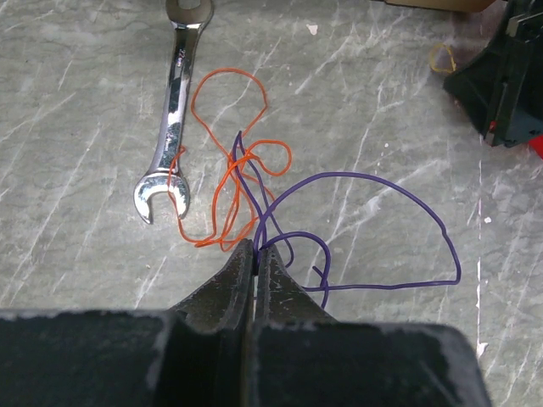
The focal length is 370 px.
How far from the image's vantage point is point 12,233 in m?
0.319

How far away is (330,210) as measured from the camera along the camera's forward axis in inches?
13.71

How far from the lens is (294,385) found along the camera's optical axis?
30 mm

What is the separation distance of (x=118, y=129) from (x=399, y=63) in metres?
0.281

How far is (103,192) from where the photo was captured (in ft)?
1.081

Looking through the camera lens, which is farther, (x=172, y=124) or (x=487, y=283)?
(x=487, y=283)

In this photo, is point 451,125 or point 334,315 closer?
point 334,315

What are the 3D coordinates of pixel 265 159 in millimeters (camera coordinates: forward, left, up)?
(346, 5, 41)

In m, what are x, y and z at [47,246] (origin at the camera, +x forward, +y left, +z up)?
(0.321, 0.196, -0.038)

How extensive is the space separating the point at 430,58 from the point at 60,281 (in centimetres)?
41.3

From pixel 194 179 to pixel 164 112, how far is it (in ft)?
0.220

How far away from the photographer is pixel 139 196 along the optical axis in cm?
32.7

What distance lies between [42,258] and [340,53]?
0.335m

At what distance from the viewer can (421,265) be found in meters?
0.352

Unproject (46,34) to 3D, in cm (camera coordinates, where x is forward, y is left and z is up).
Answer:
(33.6, 20.6, 15.5)

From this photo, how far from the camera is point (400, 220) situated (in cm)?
35.4

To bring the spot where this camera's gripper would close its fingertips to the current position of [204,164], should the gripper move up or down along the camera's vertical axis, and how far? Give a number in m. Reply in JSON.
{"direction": "up", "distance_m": 0.054}

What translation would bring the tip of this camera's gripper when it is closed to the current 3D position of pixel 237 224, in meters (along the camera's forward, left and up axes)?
(0.189, 0.027, -0.001)

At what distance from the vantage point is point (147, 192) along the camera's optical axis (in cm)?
32.8

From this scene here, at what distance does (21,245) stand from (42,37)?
189 millimetres

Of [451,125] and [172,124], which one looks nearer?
[172,124]

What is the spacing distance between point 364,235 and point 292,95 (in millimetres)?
151

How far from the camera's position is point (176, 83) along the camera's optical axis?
0.339 metres

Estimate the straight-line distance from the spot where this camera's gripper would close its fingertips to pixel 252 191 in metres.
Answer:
0.196

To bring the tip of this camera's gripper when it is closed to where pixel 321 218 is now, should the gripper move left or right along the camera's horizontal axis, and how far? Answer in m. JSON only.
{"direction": "right", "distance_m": 0.052}
